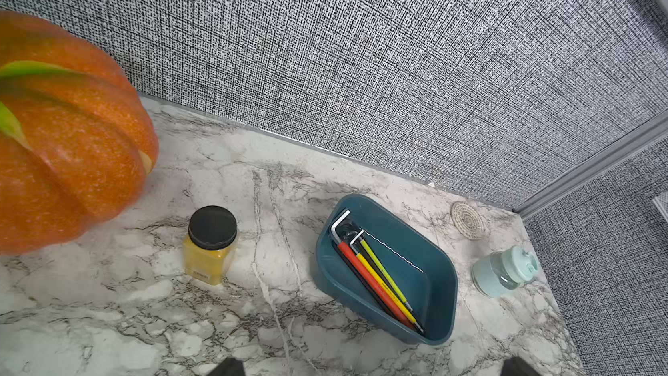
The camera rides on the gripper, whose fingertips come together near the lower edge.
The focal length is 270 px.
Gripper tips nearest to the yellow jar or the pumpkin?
The yellow jar
